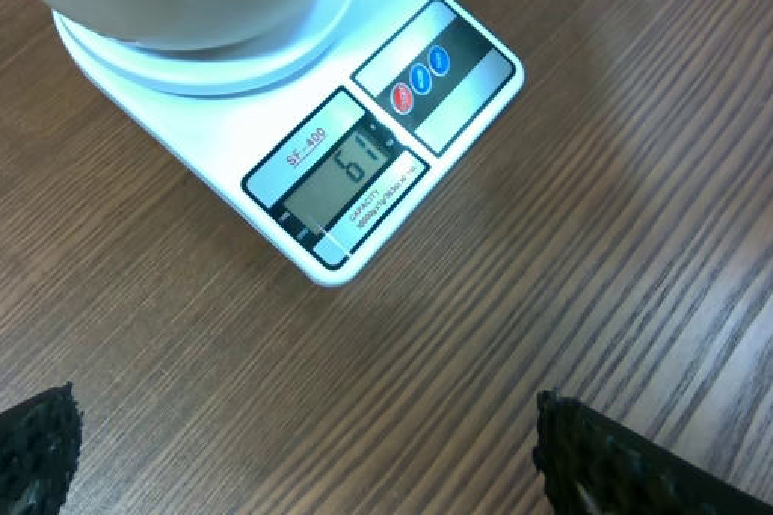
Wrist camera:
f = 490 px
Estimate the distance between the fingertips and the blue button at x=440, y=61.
19.4 centimetres

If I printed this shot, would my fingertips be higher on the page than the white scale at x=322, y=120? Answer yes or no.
no

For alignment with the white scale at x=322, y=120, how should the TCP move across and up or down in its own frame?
right: 0.2 centimetres and up: 2.6 centimetres

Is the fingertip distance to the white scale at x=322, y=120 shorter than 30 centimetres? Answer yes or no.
yes

